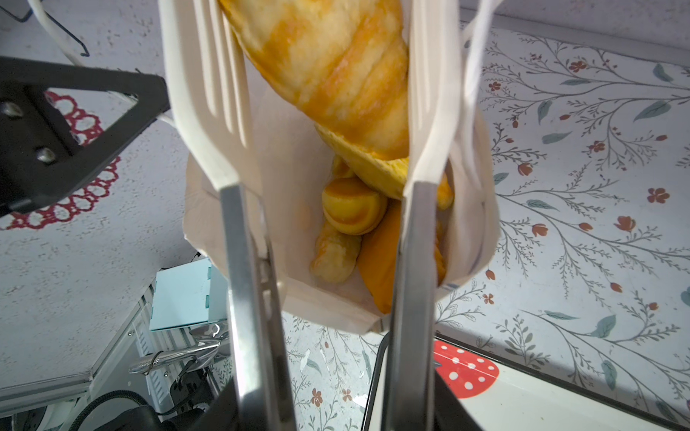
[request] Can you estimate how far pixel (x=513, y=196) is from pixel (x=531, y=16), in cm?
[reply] Approx. 26.9 cm.
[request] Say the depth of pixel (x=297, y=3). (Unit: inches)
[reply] Approx. 3.3 in.
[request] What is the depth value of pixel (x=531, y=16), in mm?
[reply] Approx. 379 mm.
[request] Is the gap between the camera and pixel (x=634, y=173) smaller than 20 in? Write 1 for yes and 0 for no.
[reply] 1
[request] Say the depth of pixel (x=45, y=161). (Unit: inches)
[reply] Approx. 4.8 in.
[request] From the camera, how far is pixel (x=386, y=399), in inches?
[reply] Approx. 2.3 in.
